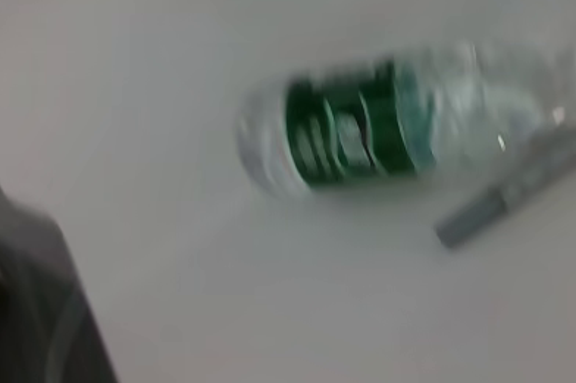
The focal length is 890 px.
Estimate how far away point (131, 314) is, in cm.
43.7
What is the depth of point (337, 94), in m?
0.39
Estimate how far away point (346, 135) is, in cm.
38.5
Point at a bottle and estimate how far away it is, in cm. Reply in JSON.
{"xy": [412, 113], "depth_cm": 38.0}
